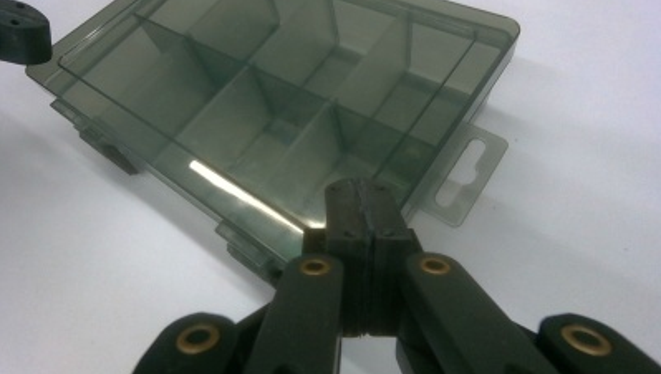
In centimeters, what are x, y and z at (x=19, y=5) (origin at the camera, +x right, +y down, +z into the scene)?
(-14.0, -8.2, 15.8)

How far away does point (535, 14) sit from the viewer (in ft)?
0.70

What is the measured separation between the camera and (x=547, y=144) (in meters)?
0.17

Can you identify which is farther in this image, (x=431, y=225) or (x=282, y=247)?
(x=431, y=225)

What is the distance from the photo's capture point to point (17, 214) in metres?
0.20

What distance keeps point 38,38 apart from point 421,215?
19.3 cm

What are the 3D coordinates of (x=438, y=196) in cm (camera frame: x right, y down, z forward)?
(5.1, 0.4, 17.1)

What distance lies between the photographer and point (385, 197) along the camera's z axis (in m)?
0.10

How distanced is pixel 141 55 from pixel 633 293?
261 millimetres

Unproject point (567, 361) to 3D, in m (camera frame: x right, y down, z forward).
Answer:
(0.034, 0.025, 0.052)

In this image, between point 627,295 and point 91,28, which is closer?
point 627,295

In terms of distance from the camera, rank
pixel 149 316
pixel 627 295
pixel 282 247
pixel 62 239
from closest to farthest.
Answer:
pixel 282 247
pixel 627 295
pixel 149 316
pixel 62 239

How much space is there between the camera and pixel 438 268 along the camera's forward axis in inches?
2.79

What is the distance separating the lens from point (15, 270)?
186 millimetres

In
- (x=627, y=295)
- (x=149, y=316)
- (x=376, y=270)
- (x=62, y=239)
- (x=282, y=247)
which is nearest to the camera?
(x=376, y=270)

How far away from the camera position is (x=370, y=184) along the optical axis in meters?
0.11

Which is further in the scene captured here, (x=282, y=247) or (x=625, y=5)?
(x=625, y=5)

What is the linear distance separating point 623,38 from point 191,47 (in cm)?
23.6

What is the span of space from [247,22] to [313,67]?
48 mm

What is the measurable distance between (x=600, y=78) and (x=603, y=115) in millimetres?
23

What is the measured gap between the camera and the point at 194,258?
0.17 metres

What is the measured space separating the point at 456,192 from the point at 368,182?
78mm

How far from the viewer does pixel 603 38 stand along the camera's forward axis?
7.79 inches
